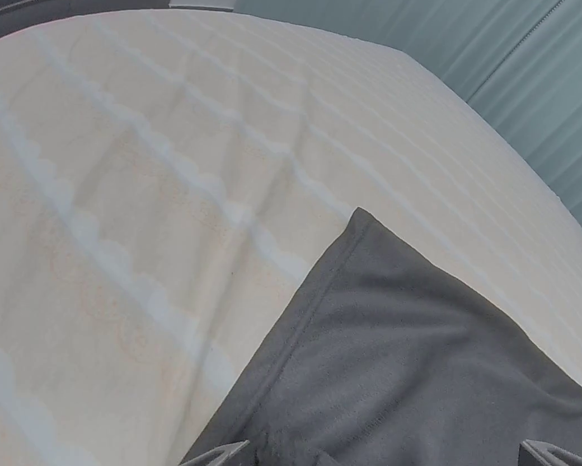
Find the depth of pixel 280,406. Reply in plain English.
Pixel 280,406 sits 12 cm from the camera.

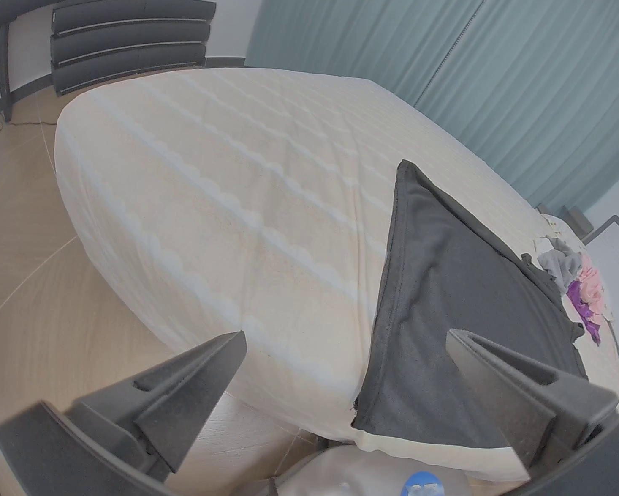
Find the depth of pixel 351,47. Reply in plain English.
Pixel 351,47 sits 125 cm from the camera.

